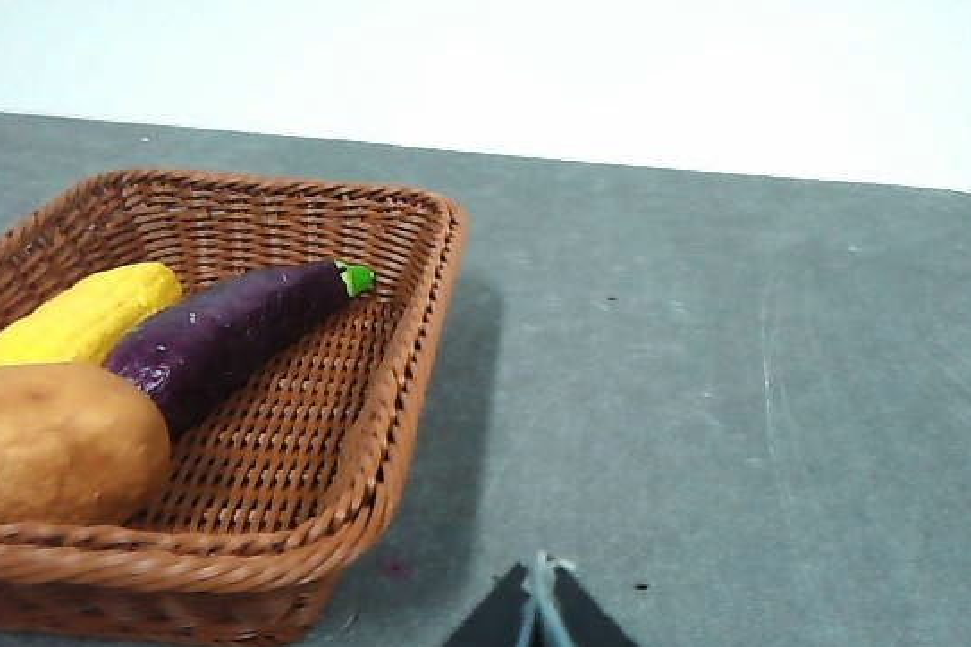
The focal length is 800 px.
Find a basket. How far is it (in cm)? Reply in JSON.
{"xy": [362, 492], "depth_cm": 22.8}
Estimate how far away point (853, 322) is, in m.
0.50
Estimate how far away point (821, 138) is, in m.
0.70
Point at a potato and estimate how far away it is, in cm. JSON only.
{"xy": [50, 444], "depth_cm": 23.9}
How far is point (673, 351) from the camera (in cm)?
45.1
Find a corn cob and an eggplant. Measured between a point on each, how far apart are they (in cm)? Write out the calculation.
Corn cob: pixel (77, 313), depth ~ 31.9 cm
Eggplant: pixel (222, 336), depth ~ 32.4 cm
Difference across the image ~ 5.5 cm
Depth difference = 32.4 - 31.9 = 0.5 cm
Straight-line distance = sqrt(difference across the image**2 + depth difference**2) = sqrt(5.5**2 + 0.5**2) = 5.5 cm
